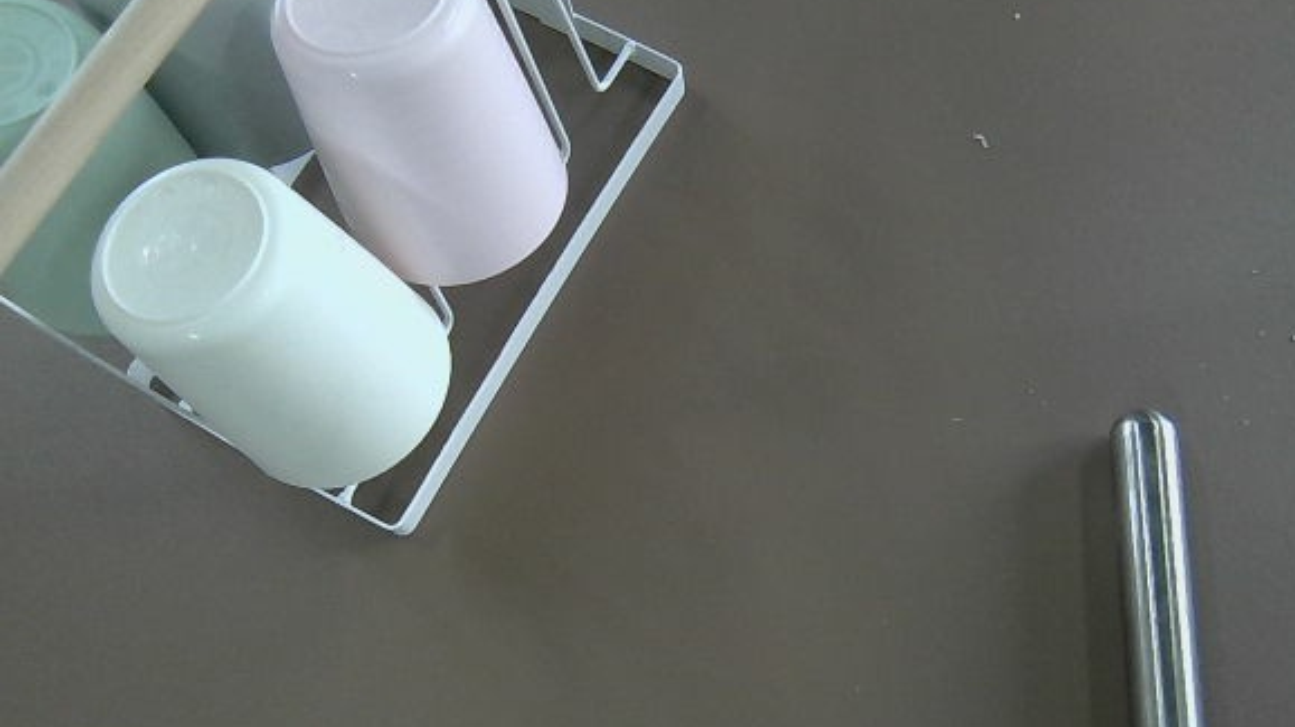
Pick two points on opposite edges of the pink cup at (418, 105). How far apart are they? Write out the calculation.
Actual size: about 6.3 cm
Endpoints: (317, 154), (515, 60)
Size in the image = sqrt((515 - 317)^2 + (154 - 60)^2) = 219 px
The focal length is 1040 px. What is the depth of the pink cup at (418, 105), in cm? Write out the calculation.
Depth = focal length * actual size / size in the image = 1040 * 6.3 / 219 = 29.9 cm
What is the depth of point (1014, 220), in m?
0.431
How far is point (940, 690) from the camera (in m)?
0.385
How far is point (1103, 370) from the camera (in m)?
0.413
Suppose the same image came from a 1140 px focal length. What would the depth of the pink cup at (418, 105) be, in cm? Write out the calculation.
Depth = focal length * actual size / size in the image = 1140 * 6.3 / 219 = 32.8 cm
